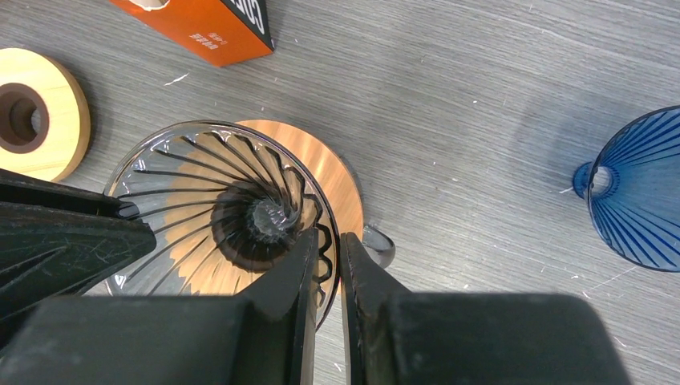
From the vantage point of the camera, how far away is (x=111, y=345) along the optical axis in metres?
0.031

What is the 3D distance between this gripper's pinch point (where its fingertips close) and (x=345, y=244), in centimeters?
2.6

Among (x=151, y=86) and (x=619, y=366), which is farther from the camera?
(x=151, y=86)

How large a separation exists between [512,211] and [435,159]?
7.6cm

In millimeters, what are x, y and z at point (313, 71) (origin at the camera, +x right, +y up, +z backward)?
(-18, 105, -290)

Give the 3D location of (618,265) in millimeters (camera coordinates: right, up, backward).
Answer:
(229, -56, -277)

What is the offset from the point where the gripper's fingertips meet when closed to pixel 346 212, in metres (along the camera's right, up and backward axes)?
(0.009, 0.010, -0.041)

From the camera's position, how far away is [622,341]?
28.4cm

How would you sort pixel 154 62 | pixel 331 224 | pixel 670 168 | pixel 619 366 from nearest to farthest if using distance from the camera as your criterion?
pixel 619 366
pixel 331 224
pixel 670 168
pixel 154 62

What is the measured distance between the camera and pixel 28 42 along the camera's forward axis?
31.9 centimetres

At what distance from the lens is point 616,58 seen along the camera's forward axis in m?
0.260

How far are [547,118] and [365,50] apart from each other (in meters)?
0.154

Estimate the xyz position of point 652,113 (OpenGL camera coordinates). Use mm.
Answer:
(177, 47, -192)

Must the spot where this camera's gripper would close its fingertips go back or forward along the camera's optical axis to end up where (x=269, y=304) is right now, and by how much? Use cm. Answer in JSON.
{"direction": "back", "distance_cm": 7.6}

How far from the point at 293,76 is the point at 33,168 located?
24.5cm

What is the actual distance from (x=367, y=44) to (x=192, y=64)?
6.03 inches

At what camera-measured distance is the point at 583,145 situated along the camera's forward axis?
27.0cm

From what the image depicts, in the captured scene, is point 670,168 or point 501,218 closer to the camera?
point 670,168

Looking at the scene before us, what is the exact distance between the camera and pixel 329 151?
7.44 inches

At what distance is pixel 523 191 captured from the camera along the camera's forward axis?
280 mm

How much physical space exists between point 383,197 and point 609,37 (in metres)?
0.208

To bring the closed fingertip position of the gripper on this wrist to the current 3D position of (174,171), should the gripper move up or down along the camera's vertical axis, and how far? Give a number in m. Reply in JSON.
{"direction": "up", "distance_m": 0.030}

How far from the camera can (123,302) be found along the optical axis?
0.033 m

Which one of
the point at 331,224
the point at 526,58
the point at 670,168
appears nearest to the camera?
the point at 331,224

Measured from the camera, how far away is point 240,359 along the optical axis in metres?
0.036

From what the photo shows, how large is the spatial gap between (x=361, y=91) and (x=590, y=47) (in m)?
0.177
